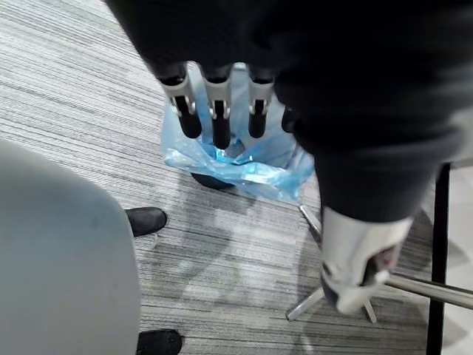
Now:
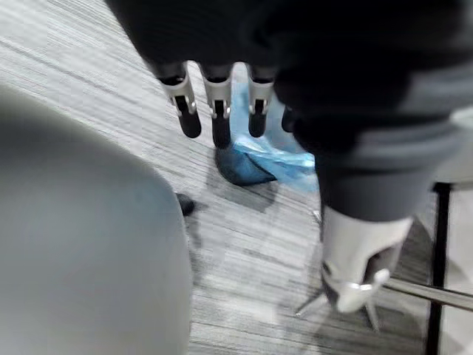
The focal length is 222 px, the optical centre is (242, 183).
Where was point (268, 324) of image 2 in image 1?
[257, 329]
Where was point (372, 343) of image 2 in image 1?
[371, 336]
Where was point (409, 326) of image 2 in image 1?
[410, 314]
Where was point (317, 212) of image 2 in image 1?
[304, 208]
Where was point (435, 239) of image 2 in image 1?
[435, 223]
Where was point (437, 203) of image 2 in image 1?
[437, 183]
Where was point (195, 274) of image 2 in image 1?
[175, 286]
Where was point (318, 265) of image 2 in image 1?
[310, 263]
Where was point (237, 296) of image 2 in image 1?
[222, 304]
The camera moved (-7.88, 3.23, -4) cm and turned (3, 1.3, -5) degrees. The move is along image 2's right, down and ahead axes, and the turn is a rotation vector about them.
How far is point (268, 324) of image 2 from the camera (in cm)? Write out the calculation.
Same point in image 1: (257, 329)
Lens distortion: small
With the camera's turn undone = (257, 329) rotated by (-3, -1.3, 5) degrees = (239, 347)
Shift in x = 239 - 268 = -29 px
Pixels from centre = 239 - 242 = -3 px
Depth = (focal length × move right - pixels from centre × move ahead) / shift = (222 × (-7.88) - (-3) × (-4)) / (-29) = (-1749.36 - 12) / (-29) = -1761.36 / (-29) = 60.7 cm
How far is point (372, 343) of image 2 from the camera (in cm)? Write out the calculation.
Same point in image 1: (371, 336)
Lens distortion: small
With the camera's turn undone = (371, 336) rotated by (-3, -1.3, 5) degrees = (355, 363)
Shift in y = 363 - 343 = 20 px
Pixels from centre = 363 - 183 = 180 px
Depth = (focal length × move down - pixels from centre × move ahead) / shift = (222 × 3.23 - 180 × (-4)) / 20 = (717.06 - (-720)) / 20 = 1437.06 / 20 = 71.9 cm
